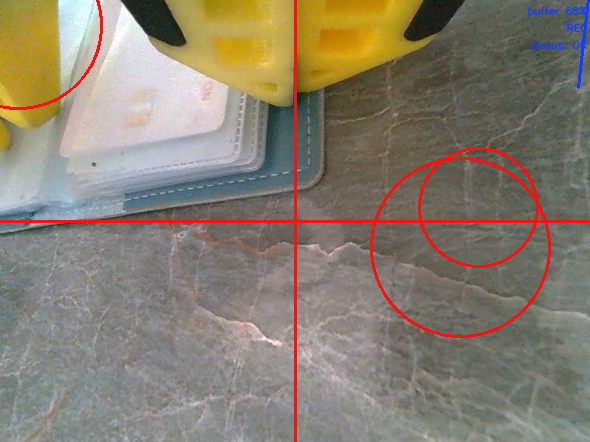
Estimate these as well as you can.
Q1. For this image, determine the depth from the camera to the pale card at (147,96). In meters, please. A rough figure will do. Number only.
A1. 0.11

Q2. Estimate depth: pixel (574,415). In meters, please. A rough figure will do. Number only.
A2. 0.05

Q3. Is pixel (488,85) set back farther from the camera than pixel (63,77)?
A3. no

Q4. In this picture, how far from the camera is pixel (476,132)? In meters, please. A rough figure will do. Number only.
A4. 0.07

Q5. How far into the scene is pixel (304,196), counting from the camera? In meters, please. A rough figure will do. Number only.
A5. 0.09

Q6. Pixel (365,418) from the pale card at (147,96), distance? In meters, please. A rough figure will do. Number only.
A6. 0.10

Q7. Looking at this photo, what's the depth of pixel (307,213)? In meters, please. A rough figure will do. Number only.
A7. 0.08

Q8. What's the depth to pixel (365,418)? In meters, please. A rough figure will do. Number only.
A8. 0.07

